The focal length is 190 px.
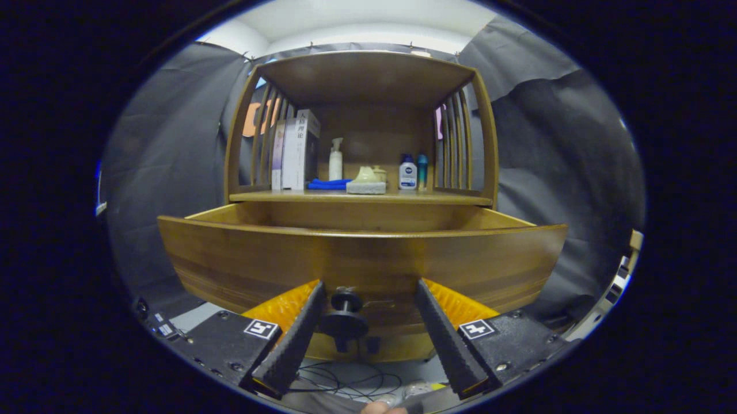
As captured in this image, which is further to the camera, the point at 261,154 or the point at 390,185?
the point at 390,185

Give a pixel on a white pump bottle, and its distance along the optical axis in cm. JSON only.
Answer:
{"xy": [335, 160], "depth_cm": 58.1}

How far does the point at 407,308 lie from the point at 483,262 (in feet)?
0.287

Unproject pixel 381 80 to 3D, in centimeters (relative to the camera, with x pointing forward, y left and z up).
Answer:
(40.8, -2.2, 43.1)

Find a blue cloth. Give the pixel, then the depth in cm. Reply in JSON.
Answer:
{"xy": [327, 184], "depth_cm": 49.6}

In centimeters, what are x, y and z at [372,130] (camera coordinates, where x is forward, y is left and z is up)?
(61.7, 0.6, 32.7)

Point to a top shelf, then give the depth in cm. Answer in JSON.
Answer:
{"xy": [368, 74], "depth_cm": 37.7}

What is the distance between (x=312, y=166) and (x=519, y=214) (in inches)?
36.42

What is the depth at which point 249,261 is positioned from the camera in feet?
0.450

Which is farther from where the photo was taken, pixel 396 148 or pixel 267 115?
pixel 396 148

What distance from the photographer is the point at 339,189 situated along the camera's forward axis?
1.603ft

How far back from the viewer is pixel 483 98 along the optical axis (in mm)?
284

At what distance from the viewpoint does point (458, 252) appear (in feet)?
0.465

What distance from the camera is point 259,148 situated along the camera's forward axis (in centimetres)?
41.5

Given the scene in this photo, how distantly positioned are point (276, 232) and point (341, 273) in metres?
0.065

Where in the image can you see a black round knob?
[344,315]

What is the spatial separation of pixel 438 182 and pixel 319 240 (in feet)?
1.868

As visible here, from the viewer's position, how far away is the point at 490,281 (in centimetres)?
15.0

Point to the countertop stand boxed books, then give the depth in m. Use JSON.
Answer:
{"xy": [296, 150], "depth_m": 0.464}

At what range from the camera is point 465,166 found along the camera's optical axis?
45.0cm

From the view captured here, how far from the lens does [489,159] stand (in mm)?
317

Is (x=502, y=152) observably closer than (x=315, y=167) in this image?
No
